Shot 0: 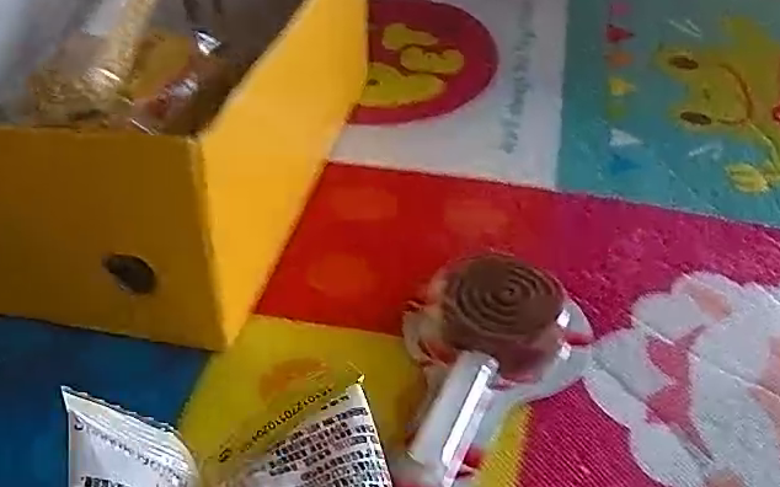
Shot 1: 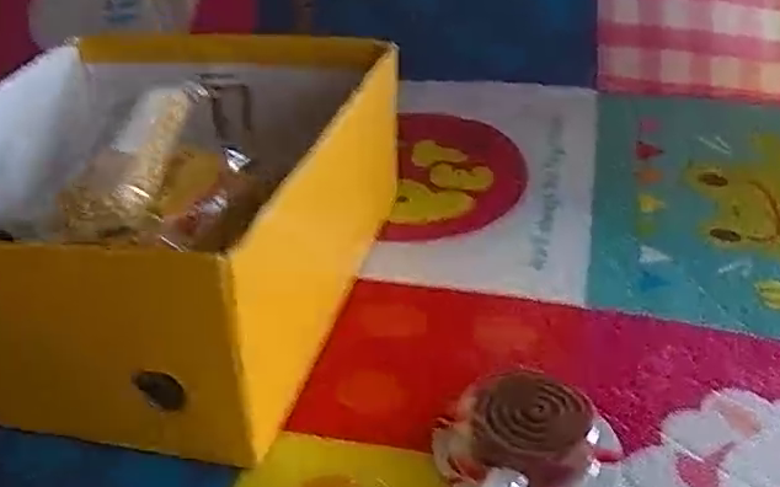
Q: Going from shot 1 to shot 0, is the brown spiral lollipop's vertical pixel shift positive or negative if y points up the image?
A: Positive
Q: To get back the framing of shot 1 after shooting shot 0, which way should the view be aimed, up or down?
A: Up
